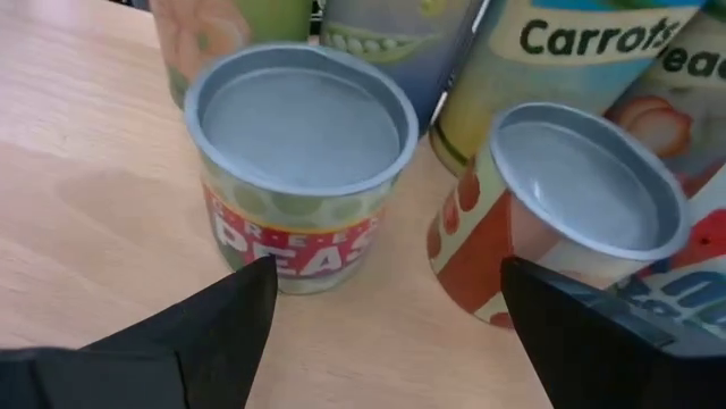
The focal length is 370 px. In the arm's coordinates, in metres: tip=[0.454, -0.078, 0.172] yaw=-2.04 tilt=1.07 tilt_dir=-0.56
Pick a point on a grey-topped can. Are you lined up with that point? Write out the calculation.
Grey-topped can: at (301, 118)
Where the gripper would land, going straight down: (375, 311)
Gap right in the picture ≈ -0.033 m
Gap up in the picture ≈ 0.032 m
Picture right, in the arm's axes = (cos(yaw), sin(yaw)) = (cos(-2.04), sin(-2.04)) = (-0.452, -0.892)
Picture up, in the arm's axes = (-sin(yaw), cos(yaw)) = (0.892, -0.452)
Move = gap right × picture right + gap up × picture up = -0.033 × (-0.452, -0.892) + 0.032 × (0.892, -0.452) = (0.043, 0.015) m
Target = tip + move = (0.454, -0.078) + (0.043, 0.015) = (0.497, -0.063) m
Distance to move = √(0.043² + 0.015²) = 0.046 m
Lined up (within 0.02 m)? 0.046 ≥ 0.02, so no
